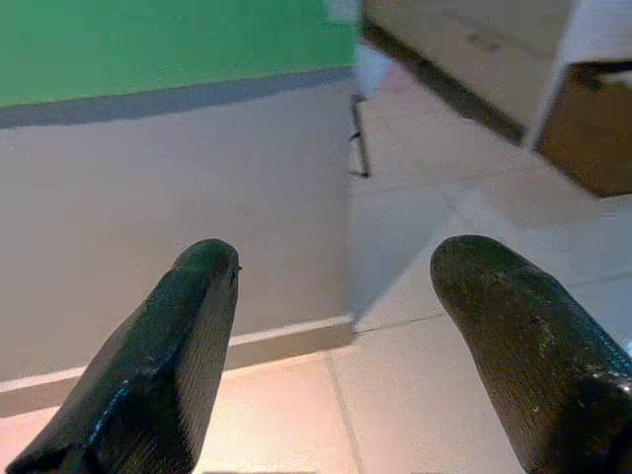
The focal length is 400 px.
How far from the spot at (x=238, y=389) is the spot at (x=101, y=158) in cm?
53.9 cm
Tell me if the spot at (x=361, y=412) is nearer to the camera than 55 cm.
no
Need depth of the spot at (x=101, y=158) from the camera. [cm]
51.6 cm
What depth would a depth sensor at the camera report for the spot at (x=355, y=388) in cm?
81.6 cm
